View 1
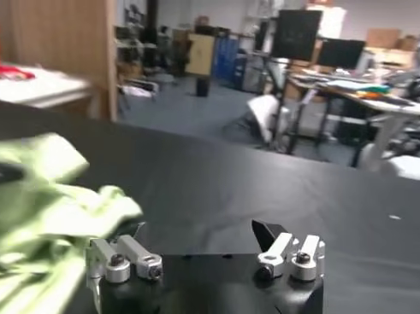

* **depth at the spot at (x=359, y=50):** 3.560 m
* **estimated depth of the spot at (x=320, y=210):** 0.403 m
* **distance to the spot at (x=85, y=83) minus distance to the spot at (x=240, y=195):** 0.698 m
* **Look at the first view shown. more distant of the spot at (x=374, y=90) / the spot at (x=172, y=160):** the spot at (x=374, y=90)
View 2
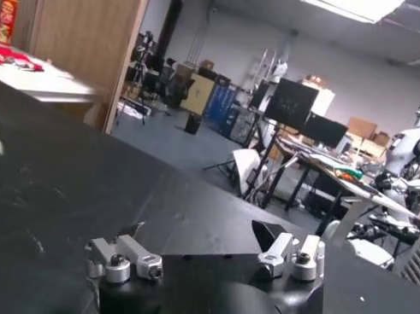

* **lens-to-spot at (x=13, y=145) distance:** 0.410 m
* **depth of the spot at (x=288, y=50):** 6.689 m
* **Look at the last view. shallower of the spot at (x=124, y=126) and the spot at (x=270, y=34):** the spot at (x=124, y=126)
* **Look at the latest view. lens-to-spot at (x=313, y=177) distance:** 4.115 m
